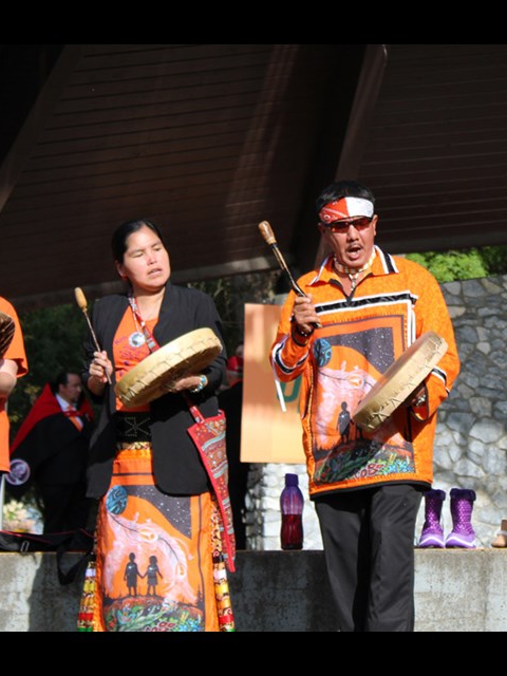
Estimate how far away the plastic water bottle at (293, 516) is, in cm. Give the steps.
Opposite edges: (291, 473), (291, 550)
Physical size: about 37.4 cm
Size in pixels = 550 - 473 = 77 px
Focal length: about 1300 px
Distance from the camera = focal length * physical size / size in pixels = 1300 * 37.4 / 77 = 631.4 cm
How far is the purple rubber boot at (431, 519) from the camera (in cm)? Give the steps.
Opposite edges: (432, 489), (430, 548)
Physical size: about 27.1 cm
Size in pixels = sqrt((432 - 430)^2 + (548 - 489)^2) = 59 px
Distance from the camera = focal length * physical size / size in pixels = 1300 * 27.1 / 59 = 597.1 cm
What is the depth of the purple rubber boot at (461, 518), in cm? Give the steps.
Opposite edges: (463, 488), (461, 548)
Physical size: about 27.7 cm
Size in pixels = sqrt((463 - 461)^2 + (548 - 488)^2) = 60 px
Distance from the camera = focal length * physical size / size in pixels = 1300 * 27.7 / 60 = 600.2 cm
